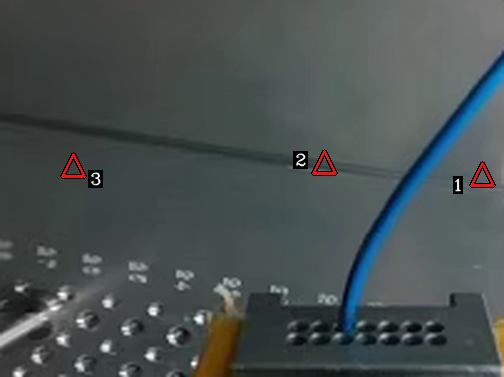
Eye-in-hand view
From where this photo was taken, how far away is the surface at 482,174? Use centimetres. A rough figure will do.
27
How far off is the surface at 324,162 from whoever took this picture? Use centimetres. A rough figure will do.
28
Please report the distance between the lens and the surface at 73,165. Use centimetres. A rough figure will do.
32
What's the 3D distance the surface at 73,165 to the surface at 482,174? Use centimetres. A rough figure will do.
16
